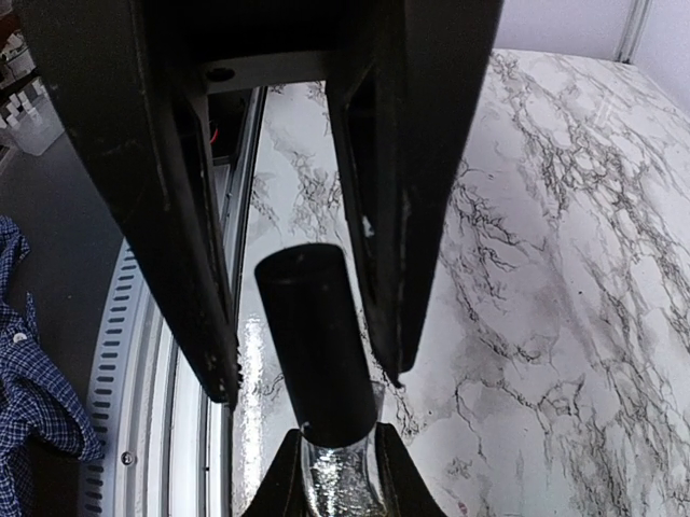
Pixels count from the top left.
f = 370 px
By my estimate, the spot at (x=280, y=474) is 6.7 cm from the camera.
By my estimate, the spot at (x=245, y=63) is 8.2 cm from the camera.
By my estimate, the spot at (x=411, y=424) is 22.1 cm from the camera.
By my estimate, the spot at (x=354, y=142) is 8.6 cm from the camera.
By my estimate, the spot at (x=431, y=100) is 4.8 cm from the camera.
